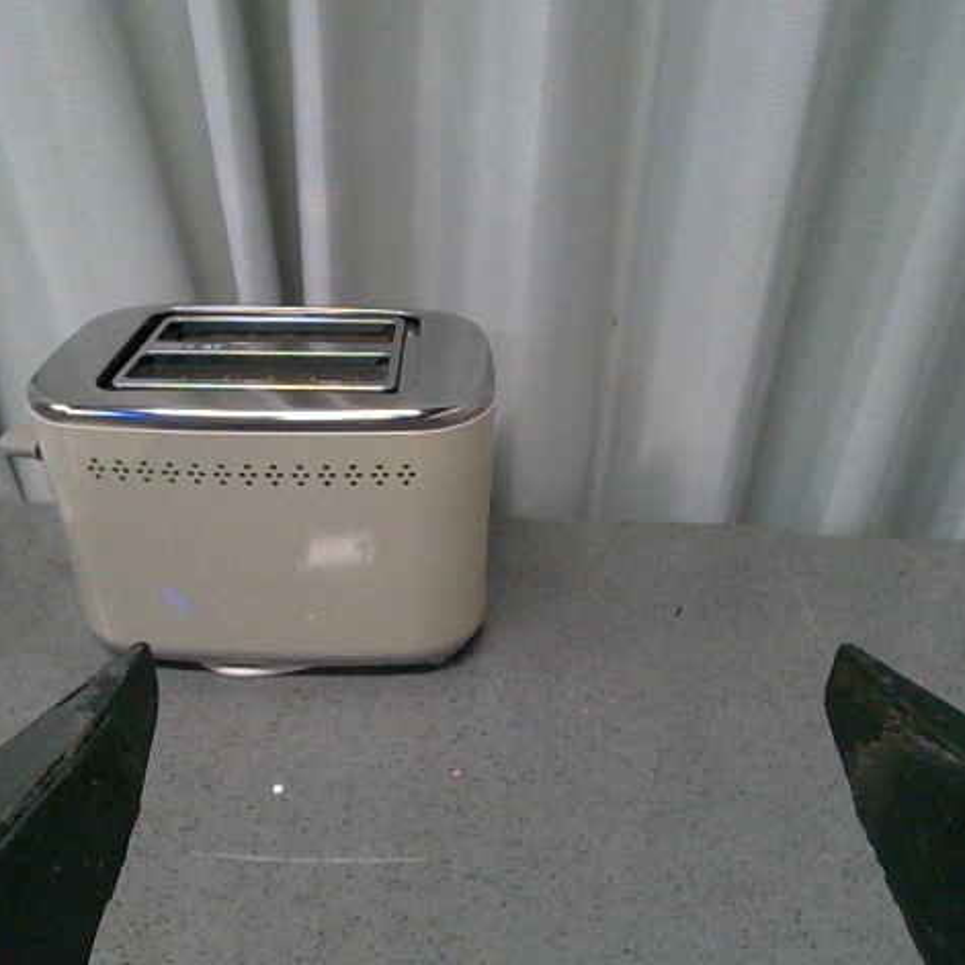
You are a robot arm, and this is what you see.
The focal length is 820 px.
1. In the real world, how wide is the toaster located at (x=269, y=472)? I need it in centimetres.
23.5 cm
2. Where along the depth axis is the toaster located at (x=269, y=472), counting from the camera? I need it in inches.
16.3 in
